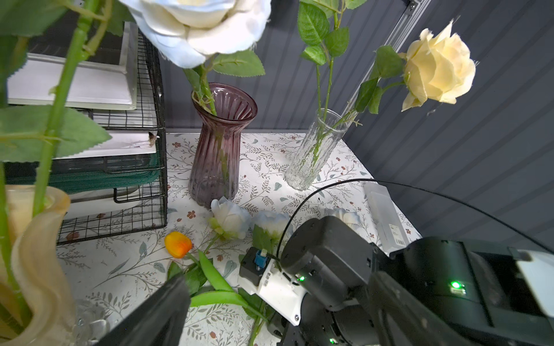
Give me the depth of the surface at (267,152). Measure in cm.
Approx. 58.7 cm
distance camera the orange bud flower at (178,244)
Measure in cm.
Approx. 31.7 cm
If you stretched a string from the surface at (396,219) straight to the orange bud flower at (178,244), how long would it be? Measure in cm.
Approx. 54.3 cm
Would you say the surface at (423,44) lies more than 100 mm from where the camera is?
Yep
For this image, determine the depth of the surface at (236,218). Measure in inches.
Approx. 13.8 in
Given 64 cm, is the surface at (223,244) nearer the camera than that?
Yep
